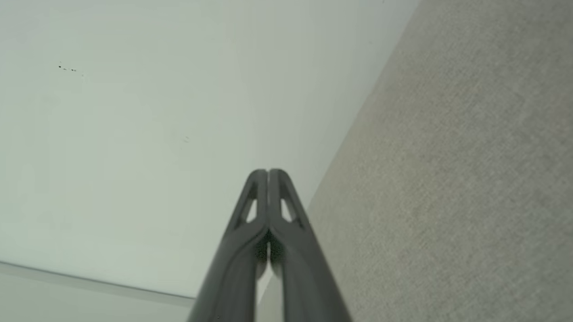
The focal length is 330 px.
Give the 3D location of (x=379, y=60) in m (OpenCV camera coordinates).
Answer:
(0.166, -0.182, 0.608)

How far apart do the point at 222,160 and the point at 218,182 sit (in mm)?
64

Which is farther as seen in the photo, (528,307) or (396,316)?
(396,316)

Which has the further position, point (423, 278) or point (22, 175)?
point (22, 175)

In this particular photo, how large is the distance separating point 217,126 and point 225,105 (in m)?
0.055

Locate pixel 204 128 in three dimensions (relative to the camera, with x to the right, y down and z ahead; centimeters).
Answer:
(-17.4, -6.9, 69.6)

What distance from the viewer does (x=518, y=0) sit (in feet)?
0.702

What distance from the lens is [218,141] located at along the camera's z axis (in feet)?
2.337

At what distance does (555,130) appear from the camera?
17.0cm

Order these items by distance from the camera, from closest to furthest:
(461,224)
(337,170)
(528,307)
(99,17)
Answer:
(528,307) → (461,224) → (337,170) → (99,17)

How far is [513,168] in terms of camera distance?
0.611ft

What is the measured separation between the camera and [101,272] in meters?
0.985

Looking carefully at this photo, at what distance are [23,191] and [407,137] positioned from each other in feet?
3.073

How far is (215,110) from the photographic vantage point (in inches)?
26.41

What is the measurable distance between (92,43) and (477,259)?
0.676 meters

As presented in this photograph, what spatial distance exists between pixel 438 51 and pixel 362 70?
13.45 inches

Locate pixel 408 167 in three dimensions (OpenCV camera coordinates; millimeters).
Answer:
(100, 5, 280)

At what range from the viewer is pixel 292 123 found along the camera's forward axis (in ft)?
2.254

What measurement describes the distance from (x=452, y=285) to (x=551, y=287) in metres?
0.058

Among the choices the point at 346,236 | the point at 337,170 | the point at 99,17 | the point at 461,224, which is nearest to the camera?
the point at 461,224

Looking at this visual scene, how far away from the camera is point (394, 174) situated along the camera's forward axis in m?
0.301

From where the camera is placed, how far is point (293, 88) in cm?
64.2

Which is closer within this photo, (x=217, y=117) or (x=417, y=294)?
(x=417, y=294)
